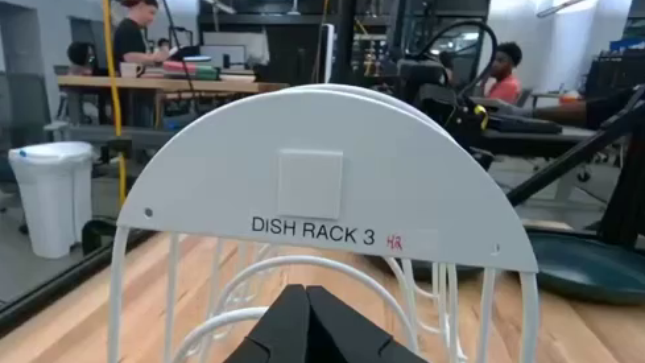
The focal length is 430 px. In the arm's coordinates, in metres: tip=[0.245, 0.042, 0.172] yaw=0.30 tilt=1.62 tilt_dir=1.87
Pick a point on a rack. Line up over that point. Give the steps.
Rack: at (307, 198)
Going straight down, the gripper lands: below the picture
Error right in the picture ≈ 0.001 m
Error up in the picture ≈ 0.040 m
Picture right, in the arm's axes = (cos(yaw), sin(yaw)) = (cos(0.30), sin(0.30)) = (0.955, 0.296)
Picture up, in the arm's axes = (-sin(yaw), cos(yaw)) = (-0.296, 0.955)
Move = error right × picture right + error up × picture up = 0.001 × (0.955, 0.296) + 0.040 × (-0.296, 0.955) = (-0.011, 0.038) m
New position = tip + move = (0.245, 0.042) + (-0.011, 0.038) = (0.234, 0.080) m
Distance to move = √((-0.011)² + 0.038²) = 0.040 m
Lined up before moving (within 0.02 m)? 0.040 ≥ 0.02, so no
